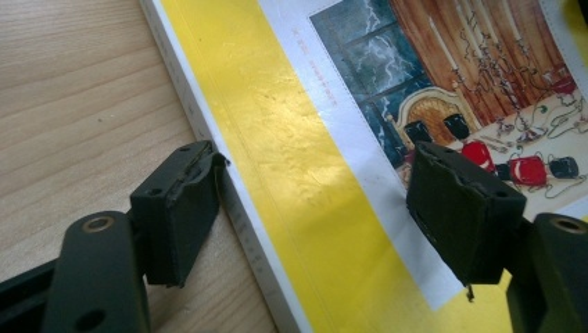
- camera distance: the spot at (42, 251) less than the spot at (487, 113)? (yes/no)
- Yes
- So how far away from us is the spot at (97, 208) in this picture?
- Roughly 9.4 centimeters
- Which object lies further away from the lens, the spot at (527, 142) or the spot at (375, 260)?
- The spot at (527, 142)
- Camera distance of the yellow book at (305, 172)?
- Roughly 9.4 centimeters
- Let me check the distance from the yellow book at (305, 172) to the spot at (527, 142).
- Roughly 10.2 centimeters
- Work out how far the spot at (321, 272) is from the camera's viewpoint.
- Roughly 8.2 centimeters
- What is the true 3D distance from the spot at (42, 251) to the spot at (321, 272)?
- Roughly 7.8 centimeters
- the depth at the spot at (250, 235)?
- Roughly 8.3 centimeters
